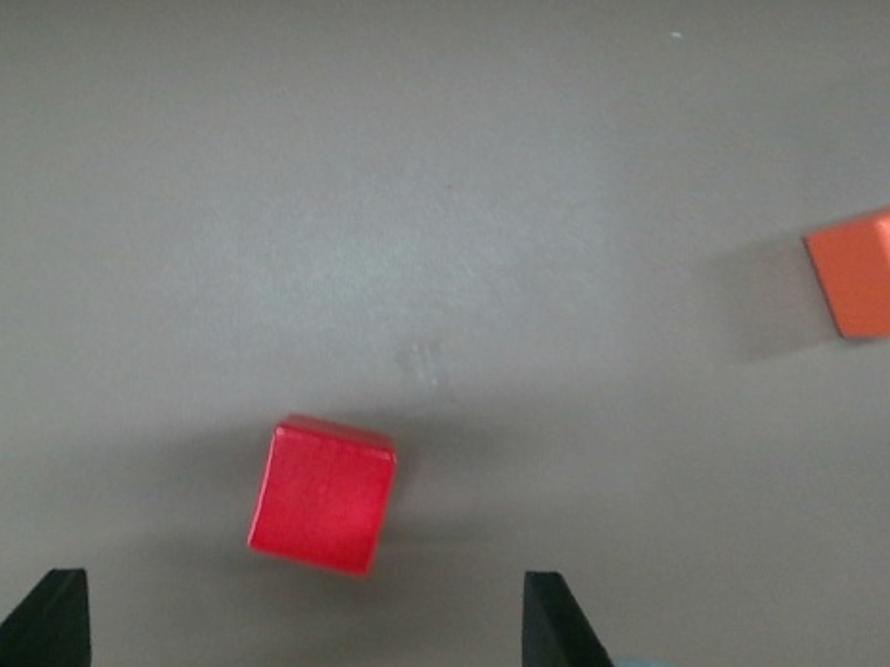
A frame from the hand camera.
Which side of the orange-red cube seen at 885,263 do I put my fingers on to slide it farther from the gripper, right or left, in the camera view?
left
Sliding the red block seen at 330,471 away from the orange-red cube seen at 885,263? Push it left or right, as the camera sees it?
left
